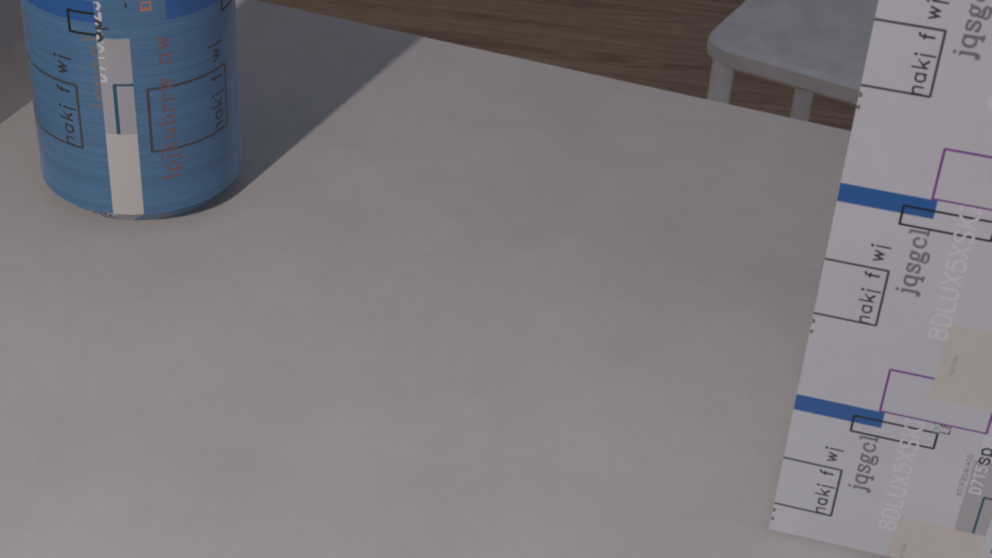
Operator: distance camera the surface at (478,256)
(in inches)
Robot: 20.0 inches
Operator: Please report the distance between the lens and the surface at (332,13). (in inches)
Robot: 119.8 inches
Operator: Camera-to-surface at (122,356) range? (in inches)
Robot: 18.0 inches
